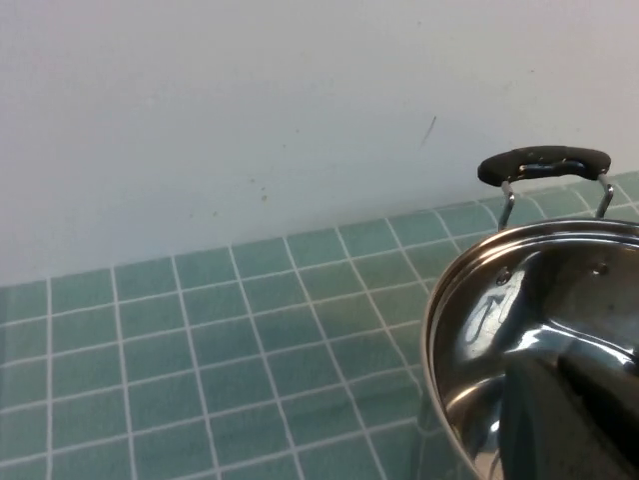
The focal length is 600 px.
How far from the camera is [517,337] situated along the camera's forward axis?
1.300 feet

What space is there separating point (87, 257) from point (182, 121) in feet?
0.485

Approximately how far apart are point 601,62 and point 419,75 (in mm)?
163

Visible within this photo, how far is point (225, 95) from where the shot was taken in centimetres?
42.5

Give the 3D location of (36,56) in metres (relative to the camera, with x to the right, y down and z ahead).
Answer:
(-0.172, -0.118, 0.374)

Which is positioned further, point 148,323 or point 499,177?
point 148,323

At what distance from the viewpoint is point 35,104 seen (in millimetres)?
394

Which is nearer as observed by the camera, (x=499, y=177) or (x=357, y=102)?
(x=499, y=177)

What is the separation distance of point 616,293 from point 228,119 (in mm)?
289

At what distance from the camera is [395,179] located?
524 mm

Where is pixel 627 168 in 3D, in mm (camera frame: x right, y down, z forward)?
(306, -78, 597)

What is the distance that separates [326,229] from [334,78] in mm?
170

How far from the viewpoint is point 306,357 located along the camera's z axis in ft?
1.555

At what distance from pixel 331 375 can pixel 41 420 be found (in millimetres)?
207

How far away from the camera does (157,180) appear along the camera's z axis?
0.463m

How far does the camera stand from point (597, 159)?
0.354 meters

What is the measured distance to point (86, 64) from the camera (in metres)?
0.386

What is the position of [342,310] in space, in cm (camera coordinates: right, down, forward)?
(2.4, 5.4, 51.7)

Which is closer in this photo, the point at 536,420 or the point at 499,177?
the point at 536,420

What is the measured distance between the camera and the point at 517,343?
397 millimetres

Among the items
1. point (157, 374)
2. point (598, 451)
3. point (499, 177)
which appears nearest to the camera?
point (598, 451)

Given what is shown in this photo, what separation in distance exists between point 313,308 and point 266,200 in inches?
3.96

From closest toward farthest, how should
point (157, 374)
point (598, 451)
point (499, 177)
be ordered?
point (598, 451), point (499, 177), point (157, 374)
